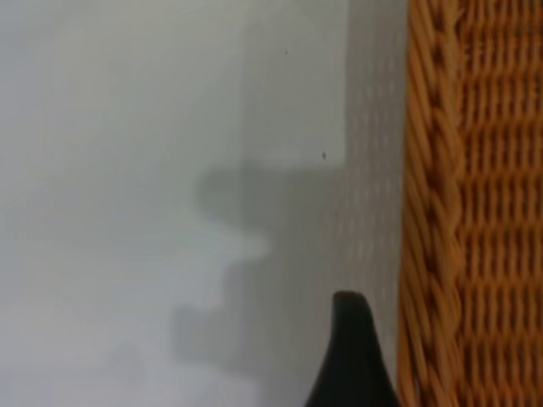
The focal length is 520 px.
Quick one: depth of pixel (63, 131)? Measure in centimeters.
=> It's roughly 26.6 centimeters from the lens.
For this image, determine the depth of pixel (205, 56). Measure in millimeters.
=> I'd estimate 267 millimeters.
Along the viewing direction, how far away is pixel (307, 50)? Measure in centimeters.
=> The camera is 26.6 centimeters from pixel (307, 50).
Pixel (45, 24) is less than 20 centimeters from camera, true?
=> No.
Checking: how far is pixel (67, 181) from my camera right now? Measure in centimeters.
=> The depth is 26.4 centimeters.
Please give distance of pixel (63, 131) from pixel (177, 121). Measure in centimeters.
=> I get 5.8 centimeters.
